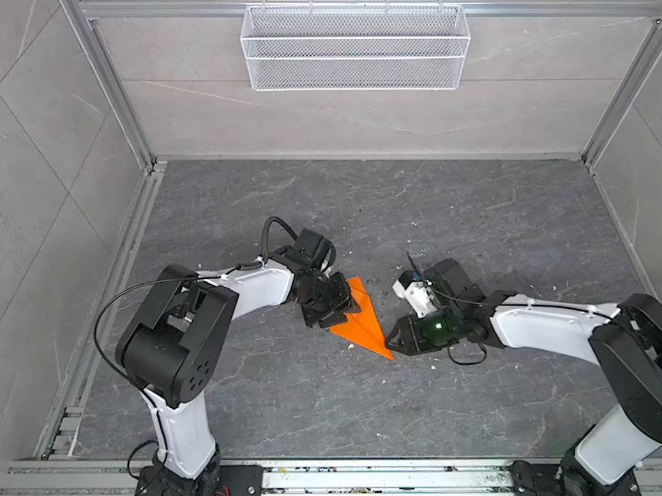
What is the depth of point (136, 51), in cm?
102.9
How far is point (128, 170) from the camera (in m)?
1.192
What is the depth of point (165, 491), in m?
0.688
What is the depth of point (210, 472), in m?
0.658
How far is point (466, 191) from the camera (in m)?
1.167
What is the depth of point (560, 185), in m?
1.189
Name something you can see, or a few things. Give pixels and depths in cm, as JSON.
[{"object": "white wire mesh basket", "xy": [301, 54], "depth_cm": 95.9}, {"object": "aluminium mounting rail", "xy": [27, 489], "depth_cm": 75.8}]
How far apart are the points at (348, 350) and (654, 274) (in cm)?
72.3
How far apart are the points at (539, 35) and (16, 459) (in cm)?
127.7
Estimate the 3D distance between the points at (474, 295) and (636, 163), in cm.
64.6
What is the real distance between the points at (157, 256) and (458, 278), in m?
0.675
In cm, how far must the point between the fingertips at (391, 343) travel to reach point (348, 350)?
8.5
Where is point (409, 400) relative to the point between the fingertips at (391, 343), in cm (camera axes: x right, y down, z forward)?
2.8, 9.0, -4.6
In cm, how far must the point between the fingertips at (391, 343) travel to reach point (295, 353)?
18.6
